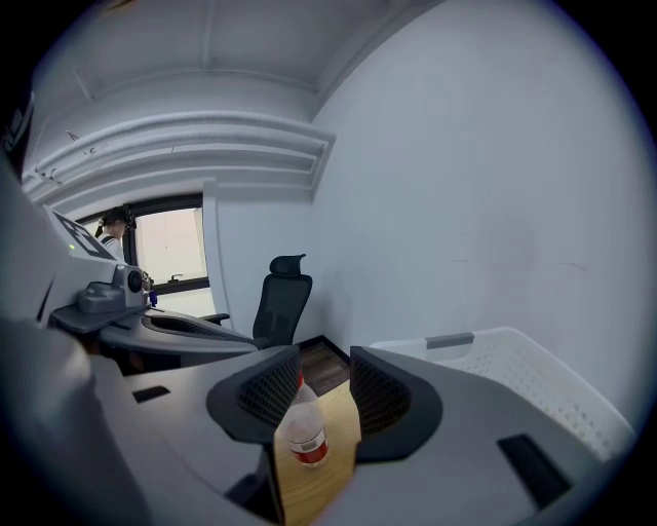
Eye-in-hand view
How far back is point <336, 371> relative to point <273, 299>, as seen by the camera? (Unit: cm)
Roughly 19.1 cm.

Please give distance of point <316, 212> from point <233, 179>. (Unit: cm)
Roughly 87.7 cm.

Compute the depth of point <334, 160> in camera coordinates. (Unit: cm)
Roughly 117.7 cm.

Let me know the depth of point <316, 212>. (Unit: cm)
Roughly 154.8 cm.

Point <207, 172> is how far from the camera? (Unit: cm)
Roughly 110.0 cm.

